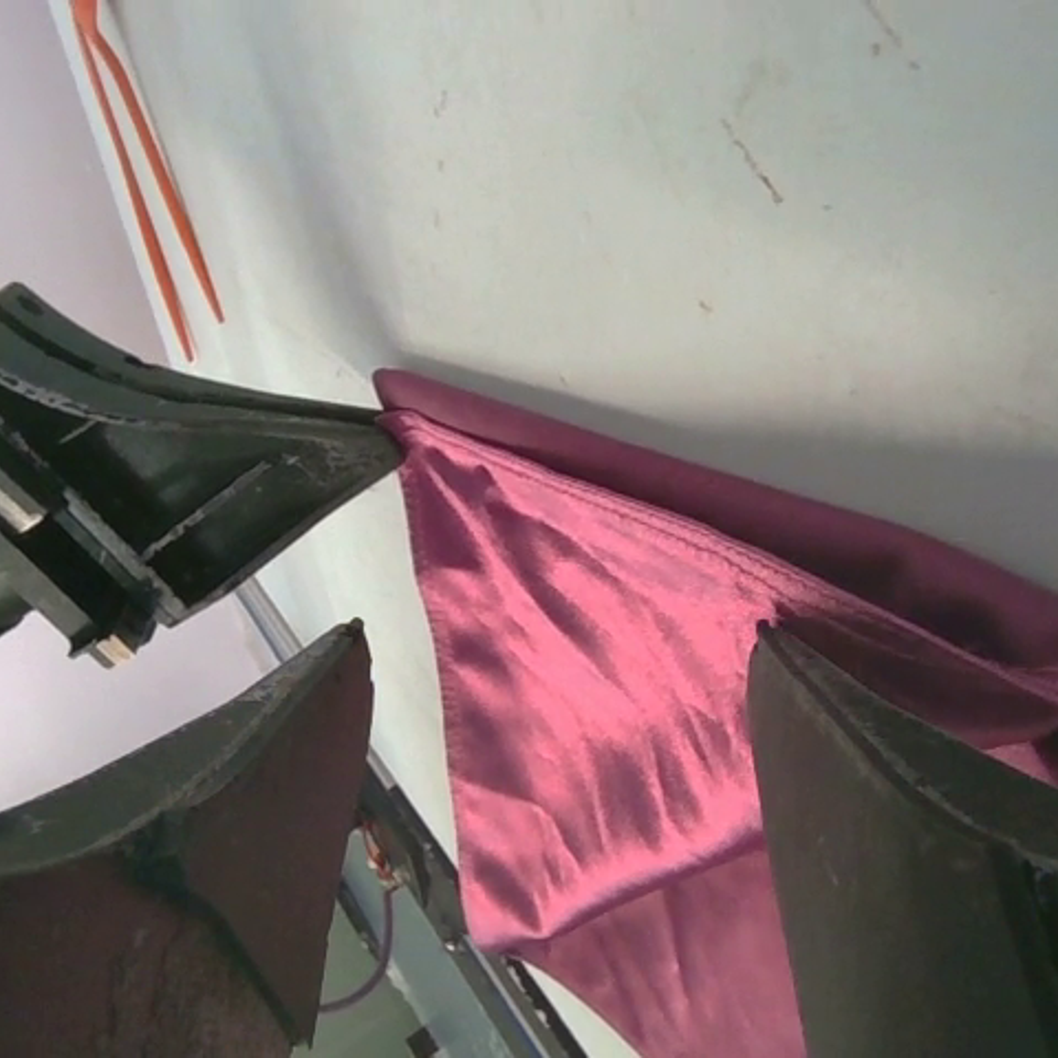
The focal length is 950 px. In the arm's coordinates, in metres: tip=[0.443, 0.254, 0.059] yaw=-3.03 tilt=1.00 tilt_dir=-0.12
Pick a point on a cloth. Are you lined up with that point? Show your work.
Cloth: pixel (609, 560)
Going straight down, the gripper lands at: (740, 549)
Gap right in the image ≈ -0.039 m
Gap up in the image ≈ -0.032 m
Image right, in the arm's axes = (cos(yaw), sin(yaw)) = (cos(-3.03), sin(-3.03)) = (-0.994, -0.111)
Image up, in the arm's axes = (-sin(yaw), cos(yaw)) = (0.111, -0.994)
Move = gap right × image right + gap up × image up = -0.039 × (-0.994, -0.111) + (-0.032) × (0.111, -0.994) = (0.035, 0.036) m
Goal = tip + move = (0.443, 0.254) + (0.035, 0.036) = (0.478, 0.290) m
Distance to move = √(0.035² + 0.036²) = 0.050 m
Lined up (within 0.02 m)? 0.050 ≥ 0.02, so no
